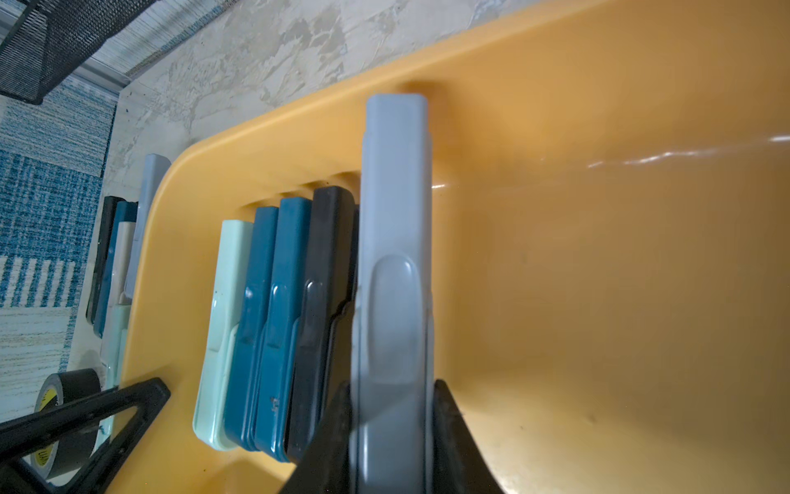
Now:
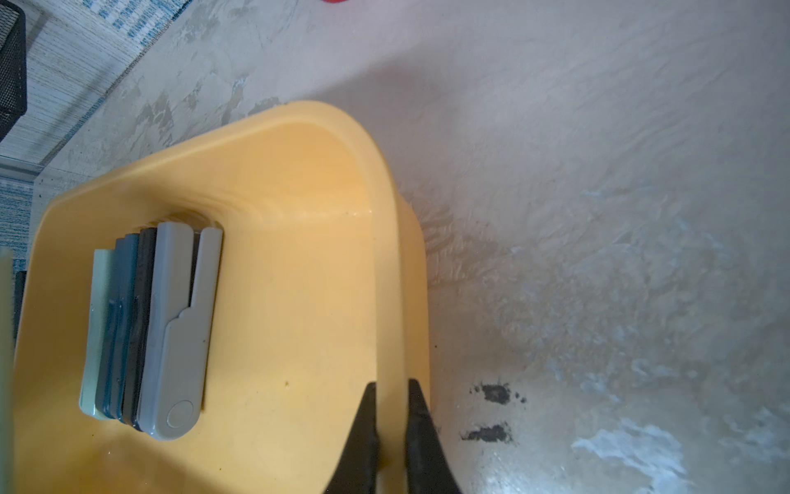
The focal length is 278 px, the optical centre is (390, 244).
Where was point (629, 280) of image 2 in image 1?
out of view
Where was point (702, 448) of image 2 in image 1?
out of view
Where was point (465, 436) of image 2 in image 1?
out of view
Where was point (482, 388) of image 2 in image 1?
out of view
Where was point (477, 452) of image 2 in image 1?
out of view
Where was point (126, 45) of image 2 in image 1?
out of view
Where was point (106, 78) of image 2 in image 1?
out of view
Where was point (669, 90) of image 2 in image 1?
out of view
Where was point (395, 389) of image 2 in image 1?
moved
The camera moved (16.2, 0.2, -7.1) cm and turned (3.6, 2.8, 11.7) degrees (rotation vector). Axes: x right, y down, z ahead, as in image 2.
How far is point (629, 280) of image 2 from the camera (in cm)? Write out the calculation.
In image 1: out of view, so can't triangulate
Estimated depth ~ 11.2 cm
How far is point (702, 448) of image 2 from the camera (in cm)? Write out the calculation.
In image 1: out of view, so can't triangulate
Estimated depth ~ 9.8 cm
